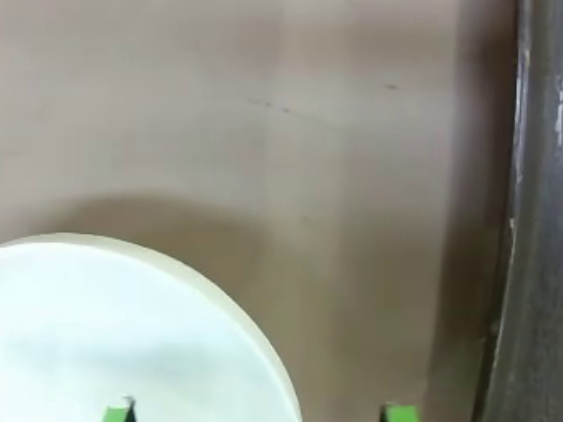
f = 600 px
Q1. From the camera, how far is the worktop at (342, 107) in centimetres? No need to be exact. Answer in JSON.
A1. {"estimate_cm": 16}

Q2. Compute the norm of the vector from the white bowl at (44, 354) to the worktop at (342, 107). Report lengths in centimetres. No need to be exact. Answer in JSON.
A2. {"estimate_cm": 11}

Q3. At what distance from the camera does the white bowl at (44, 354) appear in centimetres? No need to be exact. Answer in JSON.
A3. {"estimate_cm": 15}

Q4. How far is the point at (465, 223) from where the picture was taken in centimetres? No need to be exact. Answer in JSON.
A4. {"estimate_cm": 17}

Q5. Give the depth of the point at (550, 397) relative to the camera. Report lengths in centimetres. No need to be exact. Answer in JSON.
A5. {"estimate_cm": 18}

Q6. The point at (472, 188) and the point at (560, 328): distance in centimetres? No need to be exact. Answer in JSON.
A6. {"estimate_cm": 5}

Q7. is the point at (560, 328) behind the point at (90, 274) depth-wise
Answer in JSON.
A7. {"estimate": true}

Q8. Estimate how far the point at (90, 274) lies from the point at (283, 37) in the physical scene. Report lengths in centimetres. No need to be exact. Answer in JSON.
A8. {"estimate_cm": 8}

